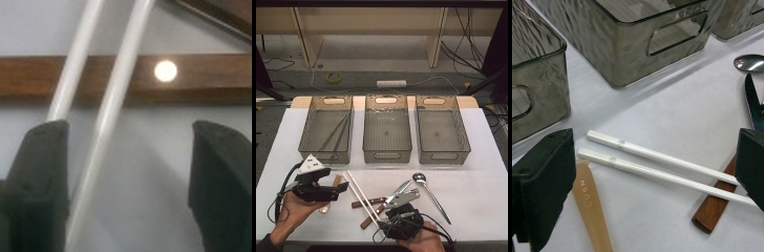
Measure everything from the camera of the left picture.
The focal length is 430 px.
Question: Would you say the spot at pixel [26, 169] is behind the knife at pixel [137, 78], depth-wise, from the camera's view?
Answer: nope

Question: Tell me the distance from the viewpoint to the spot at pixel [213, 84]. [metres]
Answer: 0.12 m

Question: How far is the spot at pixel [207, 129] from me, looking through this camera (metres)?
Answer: 0.10 m

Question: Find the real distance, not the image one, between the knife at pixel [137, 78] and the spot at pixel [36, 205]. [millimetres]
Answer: 67 mm

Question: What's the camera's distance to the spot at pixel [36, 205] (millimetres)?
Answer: 69 mm

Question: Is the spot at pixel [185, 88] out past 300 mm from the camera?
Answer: nope

